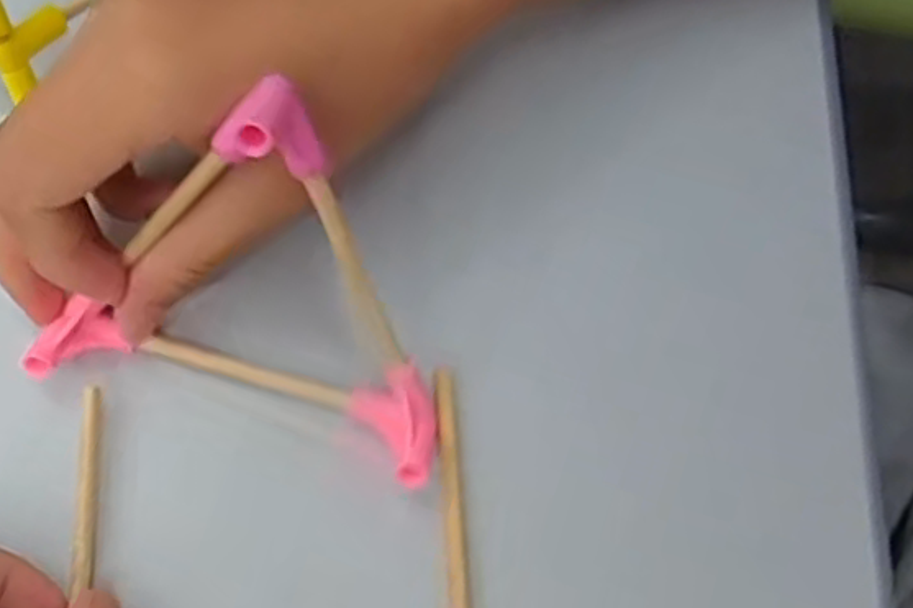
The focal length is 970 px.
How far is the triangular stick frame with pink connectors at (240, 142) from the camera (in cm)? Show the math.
Opposite edges: (39, 331), (441, 453)
True size ≈ 11.0 cm
Apparent size = √((441 − 39)² + (453 − 331)²) = 420 px
Distance = focal length × true size ÷ apparent size = 970 × 11.0 ÷ 420 = 25.4 cm
